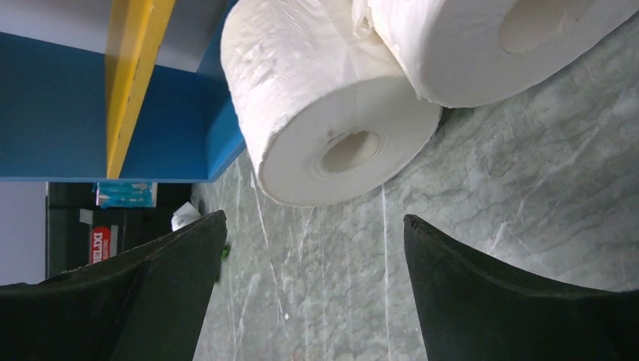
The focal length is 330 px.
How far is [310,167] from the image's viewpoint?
183 millimetres

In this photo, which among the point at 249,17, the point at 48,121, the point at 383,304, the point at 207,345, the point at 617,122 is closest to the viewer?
the point at 617,122

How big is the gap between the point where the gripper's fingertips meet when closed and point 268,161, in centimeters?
3.9

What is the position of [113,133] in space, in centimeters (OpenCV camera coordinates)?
(-24.4, -5.2, 37.4)

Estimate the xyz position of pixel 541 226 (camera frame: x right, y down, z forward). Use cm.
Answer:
(10.6, 2.3, 15.9)

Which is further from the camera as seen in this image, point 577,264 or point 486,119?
point 486,119

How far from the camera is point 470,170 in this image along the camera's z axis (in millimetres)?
188

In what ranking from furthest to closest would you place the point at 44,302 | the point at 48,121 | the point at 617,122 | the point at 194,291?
the point at 48,121, the point at 617,122, the point at 194,291, the point at 44,302

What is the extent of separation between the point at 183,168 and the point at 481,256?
46.7cm

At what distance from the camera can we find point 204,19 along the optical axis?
49.3cm

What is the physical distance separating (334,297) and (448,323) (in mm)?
199

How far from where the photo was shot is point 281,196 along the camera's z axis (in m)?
0.198

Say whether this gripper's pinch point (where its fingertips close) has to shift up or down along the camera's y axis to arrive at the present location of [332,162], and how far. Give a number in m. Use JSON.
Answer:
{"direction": "up", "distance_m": 0.028}

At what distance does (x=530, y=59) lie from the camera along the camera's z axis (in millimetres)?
136

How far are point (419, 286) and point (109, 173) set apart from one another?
421 millimetres

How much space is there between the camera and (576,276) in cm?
14.7

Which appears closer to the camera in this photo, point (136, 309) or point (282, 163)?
point (136, 309)

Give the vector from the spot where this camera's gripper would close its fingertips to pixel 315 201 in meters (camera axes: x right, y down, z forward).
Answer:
(-0.001, -0.003, 0.070)

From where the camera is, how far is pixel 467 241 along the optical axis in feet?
0.618

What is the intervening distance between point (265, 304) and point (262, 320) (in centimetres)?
2.2

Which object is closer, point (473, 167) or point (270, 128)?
point (270, 128)

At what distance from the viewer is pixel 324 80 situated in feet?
0.465

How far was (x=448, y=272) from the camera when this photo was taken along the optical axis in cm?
9.3

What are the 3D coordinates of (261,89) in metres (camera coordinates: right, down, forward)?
(-0.032, -0.044, 0.161)

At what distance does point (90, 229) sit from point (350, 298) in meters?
0.465

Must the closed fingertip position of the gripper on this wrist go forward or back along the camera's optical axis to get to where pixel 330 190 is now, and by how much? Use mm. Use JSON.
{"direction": "forward", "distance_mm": 64}

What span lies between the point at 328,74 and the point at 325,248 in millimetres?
183
